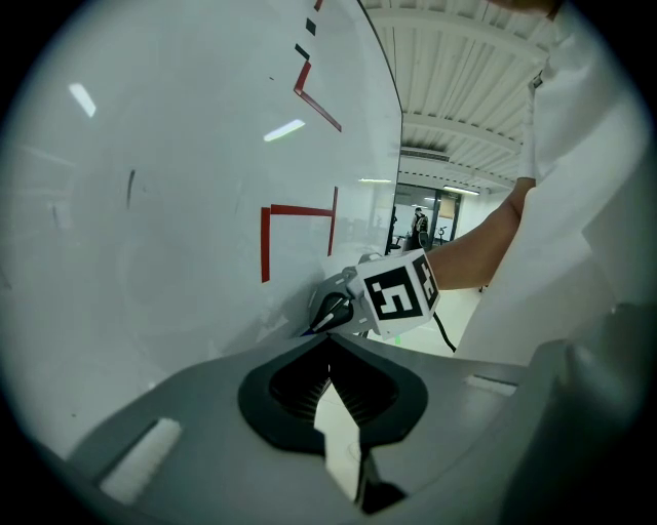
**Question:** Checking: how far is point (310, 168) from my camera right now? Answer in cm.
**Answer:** About 18.3 cm

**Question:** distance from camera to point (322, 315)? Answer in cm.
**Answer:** About 24.7 cm

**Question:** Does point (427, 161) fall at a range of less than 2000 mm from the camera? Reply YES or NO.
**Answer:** NO

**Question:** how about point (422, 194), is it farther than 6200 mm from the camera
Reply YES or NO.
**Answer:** NO

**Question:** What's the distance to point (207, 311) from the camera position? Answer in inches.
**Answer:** About 4.4 in

